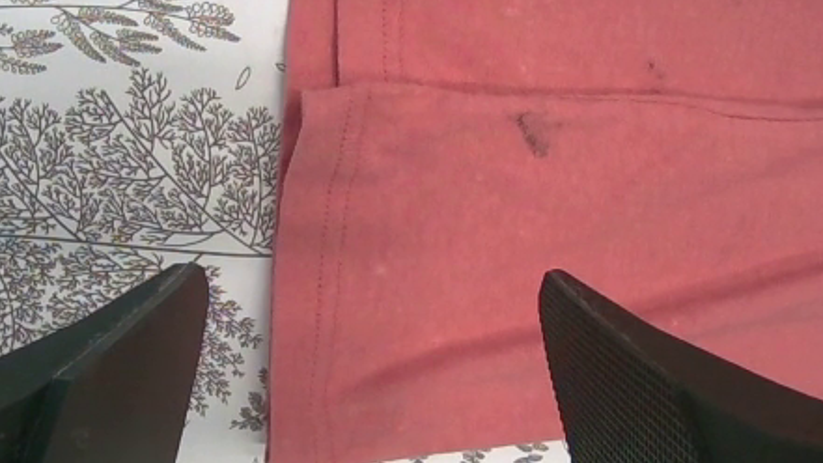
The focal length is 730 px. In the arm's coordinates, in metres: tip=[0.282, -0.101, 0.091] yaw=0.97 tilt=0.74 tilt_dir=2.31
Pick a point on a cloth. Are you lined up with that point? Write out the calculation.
Cloth: at (713, 45)
Where the gripper would land if lowered vertically: (322, 222)
Offset right in the picture: about 0.127 m
Offset up in the picture: about 0.053 m
Picture right, in the arm's axes = (cos(yaw), sin(yaw)) = (cos(0.97), sin(0.97)) = (0.565, 0.825)
Picture up, in the arm's axes = (-sin(yaw), cos(yaw)) = (-0.825, 0.565)
Move = offset right * picture right + offset up * picture up = 0.127 * (0.565, 0.825) + 0.053 * (-0.825, 0.565) = (0.028, 0.135) m
New position = tip + move = (0.282, -0.101) + (0.028, 0.135) = (0.310, 0.034) m
Distance to move = sqrt(0.028^2 + 0.135^2) = 0.138 m
Lined up (within 0.02 m)? 0.138 >= 0.02, so no
